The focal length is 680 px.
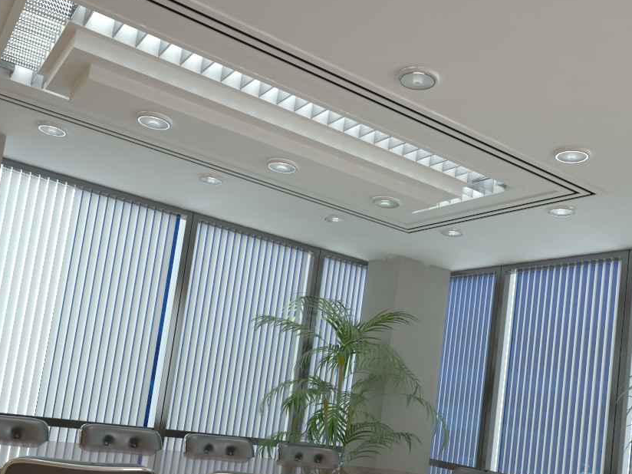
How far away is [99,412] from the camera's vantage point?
21.0 ft

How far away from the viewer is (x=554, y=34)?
10.7 ft

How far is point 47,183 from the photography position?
652 cm

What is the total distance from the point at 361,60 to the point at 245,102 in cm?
91

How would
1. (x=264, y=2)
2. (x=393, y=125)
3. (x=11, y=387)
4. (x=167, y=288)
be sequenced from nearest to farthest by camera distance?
(x=264, y=2)
(x=393, y=125)
(x=11, y=387)
(x=167, y=288)

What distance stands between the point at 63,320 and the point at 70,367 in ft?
1.50

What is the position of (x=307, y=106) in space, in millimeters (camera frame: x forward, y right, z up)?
(4514, -58, 831)

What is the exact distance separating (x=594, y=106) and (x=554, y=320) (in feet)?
11.9

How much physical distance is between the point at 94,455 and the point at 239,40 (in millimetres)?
2482

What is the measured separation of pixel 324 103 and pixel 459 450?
4909 mm

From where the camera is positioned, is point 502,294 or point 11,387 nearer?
point 11,387

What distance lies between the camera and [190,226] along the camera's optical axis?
7.10 m

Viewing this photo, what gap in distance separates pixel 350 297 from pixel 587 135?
14.5ft

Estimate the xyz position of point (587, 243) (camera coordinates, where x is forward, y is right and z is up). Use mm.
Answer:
(6371, 2520, -67)

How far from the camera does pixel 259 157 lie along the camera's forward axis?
15.7ft

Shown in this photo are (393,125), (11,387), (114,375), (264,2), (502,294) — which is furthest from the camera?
(502,294)

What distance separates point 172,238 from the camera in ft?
23.3

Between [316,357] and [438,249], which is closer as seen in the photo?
[438,249]

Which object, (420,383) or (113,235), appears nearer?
(113,235)

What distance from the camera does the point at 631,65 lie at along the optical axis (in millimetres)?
3426

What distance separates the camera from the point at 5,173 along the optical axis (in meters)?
6.28

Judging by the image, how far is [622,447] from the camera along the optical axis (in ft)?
19.3

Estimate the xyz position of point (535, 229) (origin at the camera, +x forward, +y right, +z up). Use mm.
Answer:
(6172, 1975, 59)
